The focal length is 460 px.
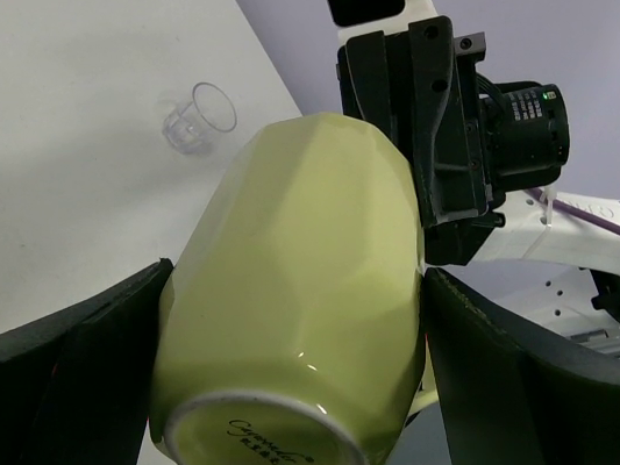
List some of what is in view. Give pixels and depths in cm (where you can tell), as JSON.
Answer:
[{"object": "yellow-green cup", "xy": [296, 277], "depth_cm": 10.7}, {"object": "small glass", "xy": [198, 119]}]

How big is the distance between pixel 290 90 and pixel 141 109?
39.2 cm

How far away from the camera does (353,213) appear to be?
128 mm

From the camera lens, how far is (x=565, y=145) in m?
0.29

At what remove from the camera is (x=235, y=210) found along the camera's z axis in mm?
125

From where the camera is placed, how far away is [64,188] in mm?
417

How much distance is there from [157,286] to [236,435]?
0.05m

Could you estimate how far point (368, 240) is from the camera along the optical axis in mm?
122

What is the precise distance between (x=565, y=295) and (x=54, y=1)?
63.3 cm

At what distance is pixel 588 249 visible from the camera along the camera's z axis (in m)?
0.39

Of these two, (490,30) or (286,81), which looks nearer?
(490,30)

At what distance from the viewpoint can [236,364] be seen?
0.10 m

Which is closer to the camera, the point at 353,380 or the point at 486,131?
the point at 353,380

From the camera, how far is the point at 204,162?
22.68 inches

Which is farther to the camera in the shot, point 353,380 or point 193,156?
point 193,156

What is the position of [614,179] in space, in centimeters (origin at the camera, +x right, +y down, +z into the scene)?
(47.7, -8.3, 69.5)

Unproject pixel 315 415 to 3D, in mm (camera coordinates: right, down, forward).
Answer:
(1, 38, 95)

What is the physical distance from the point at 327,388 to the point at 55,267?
364mm
